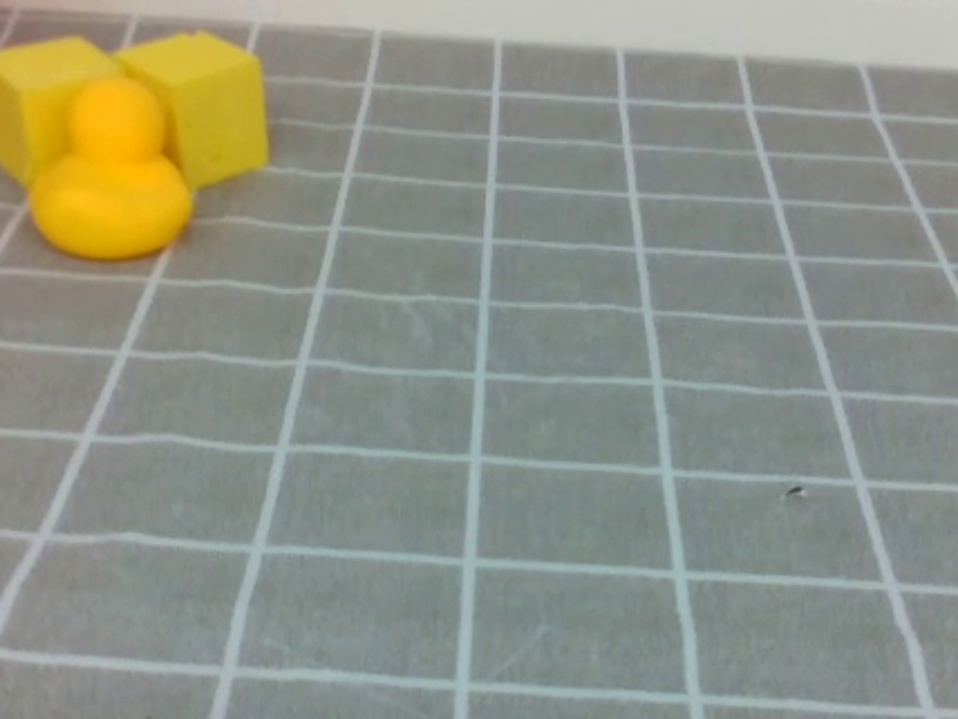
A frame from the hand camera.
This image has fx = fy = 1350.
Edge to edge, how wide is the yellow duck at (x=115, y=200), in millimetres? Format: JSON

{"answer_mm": 41}

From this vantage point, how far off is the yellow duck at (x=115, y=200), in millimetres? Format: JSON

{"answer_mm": 417}

